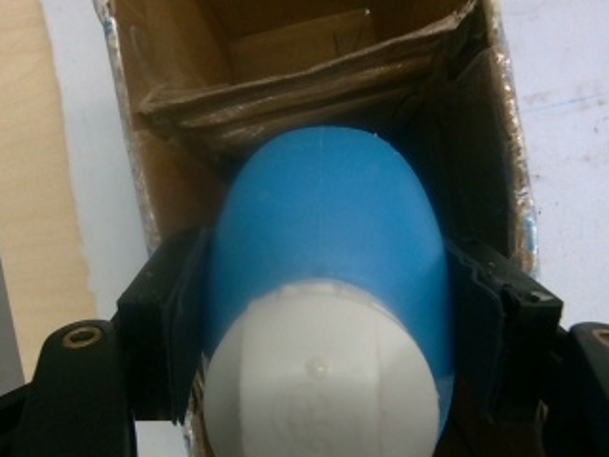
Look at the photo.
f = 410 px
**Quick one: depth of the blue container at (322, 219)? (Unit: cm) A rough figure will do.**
About 8 centimeters from the camera.

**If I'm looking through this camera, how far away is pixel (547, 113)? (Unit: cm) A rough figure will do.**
Maybe 27 centimeters.

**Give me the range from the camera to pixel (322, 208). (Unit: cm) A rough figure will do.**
Pixel (322, 208) sits about 8 centimeters away.

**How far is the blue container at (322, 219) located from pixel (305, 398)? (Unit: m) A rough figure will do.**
Roughly 0.03 meters in a straight line.

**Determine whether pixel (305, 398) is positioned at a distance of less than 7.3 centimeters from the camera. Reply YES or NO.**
YES

